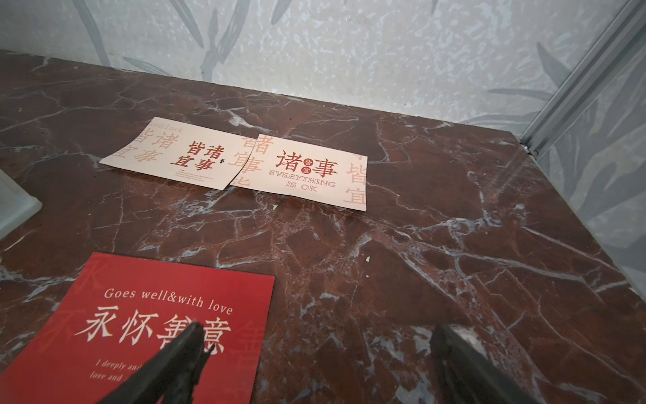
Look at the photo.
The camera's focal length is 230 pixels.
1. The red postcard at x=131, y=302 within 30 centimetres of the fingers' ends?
yes
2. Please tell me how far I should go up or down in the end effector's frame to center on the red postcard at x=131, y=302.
down: 4.5 centimetres
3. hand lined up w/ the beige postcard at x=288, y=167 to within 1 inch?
no
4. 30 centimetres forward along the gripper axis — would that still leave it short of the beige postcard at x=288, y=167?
no
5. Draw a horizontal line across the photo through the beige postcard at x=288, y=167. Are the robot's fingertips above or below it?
below
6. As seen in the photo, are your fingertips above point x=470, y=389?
yes
